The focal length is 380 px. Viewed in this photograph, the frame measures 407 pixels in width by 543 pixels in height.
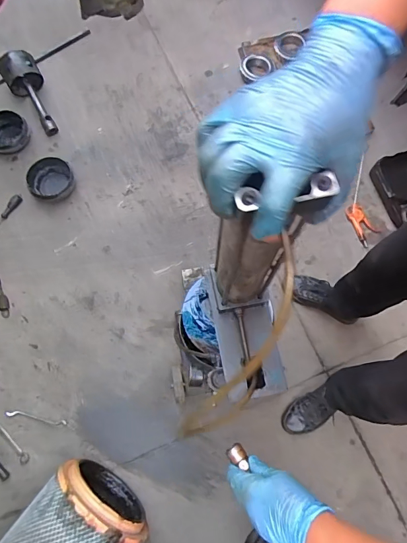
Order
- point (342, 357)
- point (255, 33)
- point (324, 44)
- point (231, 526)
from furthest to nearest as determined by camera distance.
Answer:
point (255, 33), point (342, 357), point (231, 526), point (324, 44)

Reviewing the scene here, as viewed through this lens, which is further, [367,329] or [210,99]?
[210,99]

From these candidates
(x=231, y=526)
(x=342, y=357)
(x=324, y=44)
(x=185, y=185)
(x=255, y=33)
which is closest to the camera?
(x=324, y=44)

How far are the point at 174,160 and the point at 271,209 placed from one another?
1.184 metres

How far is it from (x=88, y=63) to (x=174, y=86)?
0.364m

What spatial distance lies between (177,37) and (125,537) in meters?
1.705

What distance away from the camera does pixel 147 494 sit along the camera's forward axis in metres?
1.086

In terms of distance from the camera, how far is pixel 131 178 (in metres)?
1.369

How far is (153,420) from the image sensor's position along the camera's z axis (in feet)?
3.695

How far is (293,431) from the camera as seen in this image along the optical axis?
1.119 m

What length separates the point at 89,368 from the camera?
1.172m

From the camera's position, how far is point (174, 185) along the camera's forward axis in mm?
1348

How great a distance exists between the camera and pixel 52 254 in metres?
1.294

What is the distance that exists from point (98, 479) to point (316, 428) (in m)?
0.632

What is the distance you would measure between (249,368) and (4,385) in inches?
37.13

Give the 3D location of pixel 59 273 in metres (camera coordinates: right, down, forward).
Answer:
(-0.481, 0.006, 1.264)

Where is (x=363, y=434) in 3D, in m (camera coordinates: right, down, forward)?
(0.482, 0.492, 1.140)

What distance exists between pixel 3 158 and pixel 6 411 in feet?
2.917

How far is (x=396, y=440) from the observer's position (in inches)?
44.31

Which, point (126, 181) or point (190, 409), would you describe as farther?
point (126, 181)

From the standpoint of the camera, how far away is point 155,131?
140.8 cm

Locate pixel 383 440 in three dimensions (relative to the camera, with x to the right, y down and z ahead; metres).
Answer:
(0.539, 0.507, 1.129)

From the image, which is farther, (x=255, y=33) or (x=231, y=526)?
(x=255, y=33)
